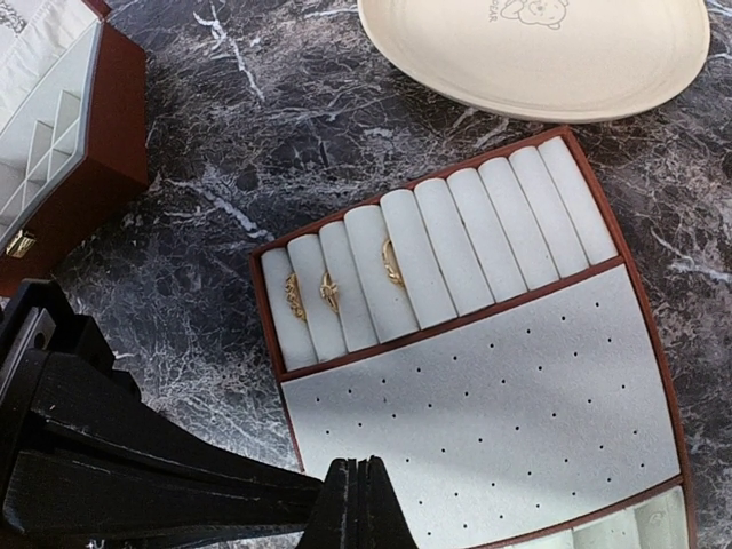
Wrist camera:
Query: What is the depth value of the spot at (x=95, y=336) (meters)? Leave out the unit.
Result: 0.117
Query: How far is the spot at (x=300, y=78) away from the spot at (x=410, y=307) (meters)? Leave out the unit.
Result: 0.162
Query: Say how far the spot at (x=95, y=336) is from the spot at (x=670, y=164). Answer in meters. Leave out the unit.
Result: 0.256
